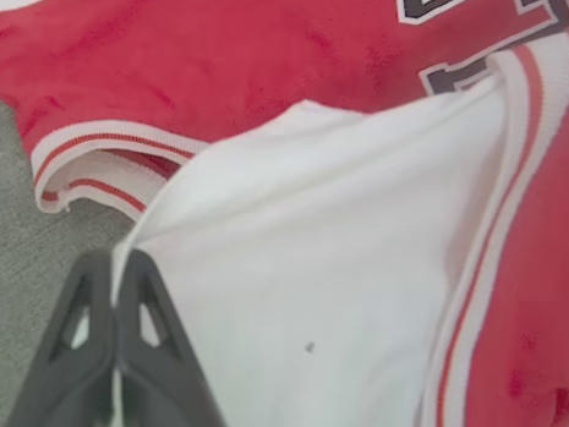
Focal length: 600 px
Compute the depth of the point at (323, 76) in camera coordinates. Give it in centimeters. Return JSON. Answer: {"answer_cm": 21.6}
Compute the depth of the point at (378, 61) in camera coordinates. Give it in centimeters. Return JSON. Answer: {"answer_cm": 22.0}
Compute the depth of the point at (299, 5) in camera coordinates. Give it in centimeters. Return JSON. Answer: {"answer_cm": 22.3}
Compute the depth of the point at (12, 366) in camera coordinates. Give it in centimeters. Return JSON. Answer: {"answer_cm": 19.2}
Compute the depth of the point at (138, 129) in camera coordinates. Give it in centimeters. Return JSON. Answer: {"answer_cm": 19.7}
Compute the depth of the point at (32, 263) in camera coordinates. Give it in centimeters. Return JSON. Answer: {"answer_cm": 20.0}
